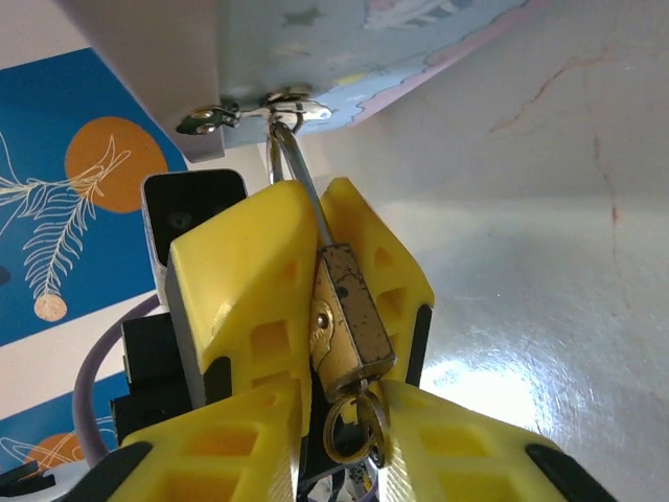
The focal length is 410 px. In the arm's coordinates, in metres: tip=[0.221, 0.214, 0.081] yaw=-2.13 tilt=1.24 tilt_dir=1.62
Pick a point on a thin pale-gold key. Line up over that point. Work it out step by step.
Thin pale-gold key: at (363, 386)
Going straight down, the gripper lands at: (592, 286)
Error right in the image: about 0.002 m
Error up in the image: about 0.012 m (measured parallel to the ground, though from here the point appears below the landing spot)
Image right, in the arm's axes = (cos(yaw), sin(yaw)) = (cos(-2.13), sin(-2.13)) = (-0.531, -0.848)
Image up, in the arm's axes = (-sin(yaw), cos(yaw)) = (0.848, -0.531)
Move = error right * image right + error up * image up = 0.002 * (-0.531, -0.848) + 0.012 * (0.848, -0.531) = (0.009, -0.008) m
Goal = tip + move = (0.221, 0.214) + (0.009, -0.008) = (0.230, 0.206) m
Distance to move = sqrt(0.009^2 + (-0.008)^2) = 0.012 m
Lined up before moving (within 0.02 m)? 0.012 < 0.02, so yes
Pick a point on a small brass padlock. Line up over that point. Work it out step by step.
Small brass padlock: at (350, 324)
Going straight down, the gripper lands at: (592, 286)
Error right in the image: about -0.007 m
Error up in the image: about 0.024 m (measured parallel to the ground, though from here the point appears below the landing spot)
Image right, in the arm's axes = (cos(yaw), sin(yaw)) = (cos(-2.13), sin(-2.13)) = (-0.531, -0.848)
Image up, in the arm's axes = (-sin(yaw), cos(yaw)) = (0.848, -0.531)
Move = error right * image right + error up * image up = -0.007 * (-0.531, -0.848) + 0.024 * (0.848, -0.531) = (0.024, -0.007) m
Goal = tip + move = (0.221, 0.214) + (0.024, -0.007) = (0.245, 0.207) m
Distance to move = sqrt(0.024^2 + (-0.007)^2) = 0.025 m
Lined up before moving (within 0.02 m)? 0.025 >= 0.02, so no
